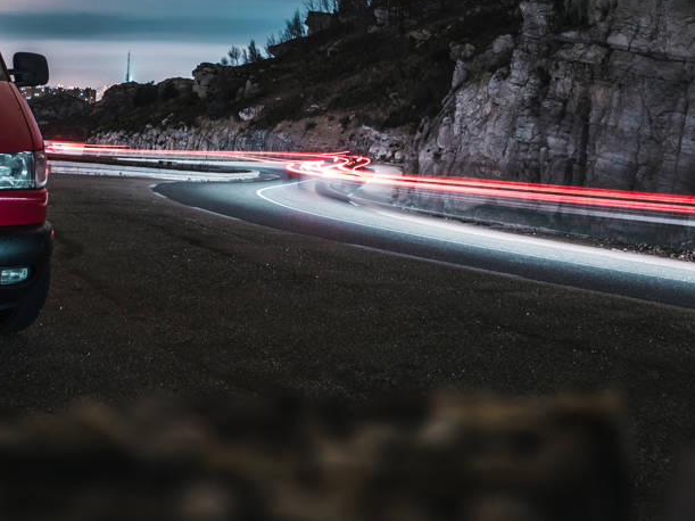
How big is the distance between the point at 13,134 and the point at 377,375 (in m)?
2.35

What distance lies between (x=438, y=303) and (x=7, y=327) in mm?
3254

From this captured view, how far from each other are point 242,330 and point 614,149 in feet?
88.8

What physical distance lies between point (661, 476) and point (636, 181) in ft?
91.5

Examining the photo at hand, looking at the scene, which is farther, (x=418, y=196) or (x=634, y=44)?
(x=634, y=44)

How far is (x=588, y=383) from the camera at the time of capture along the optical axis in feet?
15.4

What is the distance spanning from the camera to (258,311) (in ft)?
20.3

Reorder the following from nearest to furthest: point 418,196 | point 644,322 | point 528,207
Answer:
point 644,322 → point 528,207 → point 418,196

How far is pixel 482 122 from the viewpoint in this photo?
36786mm

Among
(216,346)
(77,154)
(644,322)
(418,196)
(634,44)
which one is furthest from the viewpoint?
(77,154)

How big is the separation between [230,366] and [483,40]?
59.4 meters

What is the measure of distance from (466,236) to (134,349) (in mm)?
9369

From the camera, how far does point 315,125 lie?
7825 centimetres

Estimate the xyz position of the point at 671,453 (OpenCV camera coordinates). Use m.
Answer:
(1.29, 0.76, 3.72)

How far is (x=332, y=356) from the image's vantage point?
500 centimetres

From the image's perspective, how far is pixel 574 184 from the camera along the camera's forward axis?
31997 millimetres

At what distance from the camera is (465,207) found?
22.3 metres

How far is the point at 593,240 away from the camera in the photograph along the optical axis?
49.4ft

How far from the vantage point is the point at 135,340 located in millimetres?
5110

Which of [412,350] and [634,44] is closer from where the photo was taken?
[412,350]

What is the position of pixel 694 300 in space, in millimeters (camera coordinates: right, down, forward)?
(3096, 348, 8233)

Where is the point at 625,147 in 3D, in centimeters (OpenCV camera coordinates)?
(924, -381, 3017)

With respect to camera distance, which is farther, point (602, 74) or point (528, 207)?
point (602, 74)
